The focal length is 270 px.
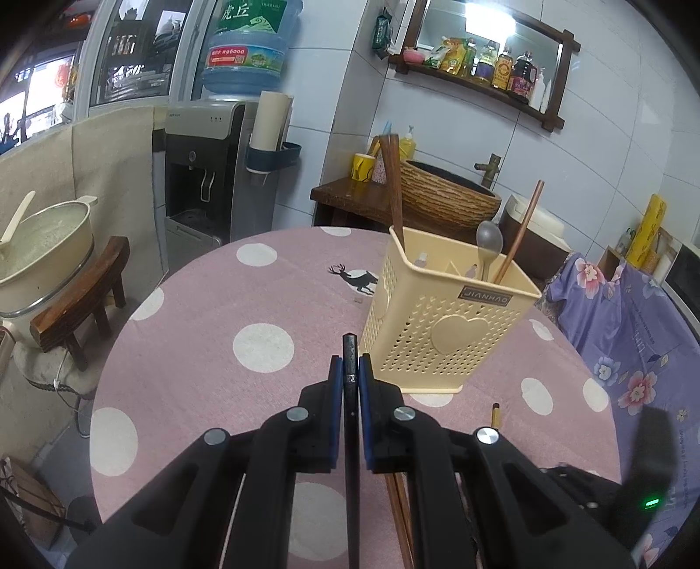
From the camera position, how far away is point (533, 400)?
0.299 m

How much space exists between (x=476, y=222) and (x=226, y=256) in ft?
2.330

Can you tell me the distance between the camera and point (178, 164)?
0.659 m

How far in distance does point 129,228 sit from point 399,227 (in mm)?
919

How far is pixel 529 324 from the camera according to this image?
0.451m

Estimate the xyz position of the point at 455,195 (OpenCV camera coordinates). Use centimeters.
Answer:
(29.8, -28.2, 69.0)

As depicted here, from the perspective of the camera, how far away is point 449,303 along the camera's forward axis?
0.197 meters

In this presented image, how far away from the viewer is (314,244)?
1.628 feet

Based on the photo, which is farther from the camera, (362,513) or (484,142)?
(484,142)

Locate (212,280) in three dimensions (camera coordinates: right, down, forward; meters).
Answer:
(-0.198, -0.020, 0.349)

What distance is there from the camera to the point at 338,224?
0.852 m

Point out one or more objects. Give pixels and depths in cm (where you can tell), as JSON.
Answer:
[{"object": "woven basin", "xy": [446, 197], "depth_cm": 70.1}, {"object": "pink polka-dot cloth", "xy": [218, 315], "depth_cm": 30.2}, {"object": "cream utensil holder", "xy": [442, 324], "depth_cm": 21.0}, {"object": "clear spoon", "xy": [489, 241]}, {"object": "purple floral cloth", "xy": [634, 350]}, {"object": "water dispenser", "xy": [205, 171]}]

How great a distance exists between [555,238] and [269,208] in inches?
37.48

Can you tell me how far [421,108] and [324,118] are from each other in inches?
19.36

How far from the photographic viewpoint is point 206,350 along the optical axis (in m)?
0.258

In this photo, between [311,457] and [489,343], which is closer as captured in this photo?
[311,457]

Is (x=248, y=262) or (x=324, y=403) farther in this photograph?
(x=248, y=262)

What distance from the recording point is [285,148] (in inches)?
28.09
